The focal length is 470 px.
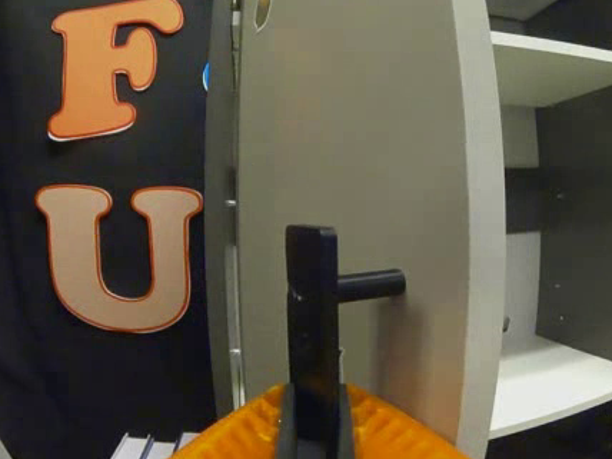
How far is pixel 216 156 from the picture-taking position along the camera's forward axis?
0.340m

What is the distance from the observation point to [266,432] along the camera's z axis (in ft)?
0.382

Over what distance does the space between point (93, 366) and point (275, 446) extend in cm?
92.4

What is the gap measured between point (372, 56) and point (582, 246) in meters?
0.636

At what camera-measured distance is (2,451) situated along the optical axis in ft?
2.680

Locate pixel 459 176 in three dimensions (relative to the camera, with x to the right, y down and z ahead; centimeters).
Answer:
(4.1, -1.5, 11.5)

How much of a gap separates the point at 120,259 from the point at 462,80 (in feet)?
2.737

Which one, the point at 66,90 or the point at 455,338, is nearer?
the point at 455,338

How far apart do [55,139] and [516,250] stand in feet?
2.931

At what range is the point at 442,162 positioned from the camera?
12.1cm

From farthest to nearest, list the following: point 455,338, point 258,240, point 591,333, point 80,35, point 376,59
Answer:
point 80,35 > point 591,333 > point 258,240 > point 376,59 > point 455,338

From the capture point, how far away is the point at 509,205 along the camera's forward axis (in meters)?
0.726

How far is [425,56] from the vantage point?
0.404 feet

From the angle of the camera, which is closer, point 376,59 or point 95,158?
point 376,59

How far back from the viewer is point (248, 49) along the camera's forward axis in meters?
0.314

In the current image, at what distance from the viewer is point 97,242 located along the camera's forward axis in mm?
824

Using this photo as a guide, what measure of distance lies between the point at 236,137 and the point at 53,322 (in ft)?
2.488

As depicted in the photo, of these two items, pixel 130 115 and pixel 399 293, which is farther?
pixel 130 115

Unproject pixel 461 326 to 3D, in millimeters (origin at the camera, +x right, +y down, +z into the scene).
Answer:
(41, 31, 116)

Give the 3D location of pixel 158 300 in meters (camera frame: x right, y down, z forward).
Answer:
(-0.287, 0.165, 0.856)

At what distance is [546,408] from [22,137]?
101.2cm

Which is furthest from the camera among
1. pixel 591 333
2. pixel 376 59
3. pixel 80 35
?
pixel 80 35

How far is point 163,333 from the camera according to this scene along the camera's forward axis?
87.0cm
